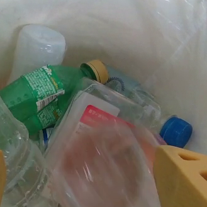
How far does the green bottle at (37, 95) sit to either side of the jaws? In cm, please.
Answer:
3.7 centimeters to the left
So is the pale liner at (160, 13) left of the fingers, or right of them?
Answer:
Right
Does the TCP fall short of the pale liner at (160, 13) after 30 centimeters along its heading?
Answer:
Nope
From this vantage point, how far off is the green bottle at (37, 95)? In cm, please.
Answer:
22.7 centimeters
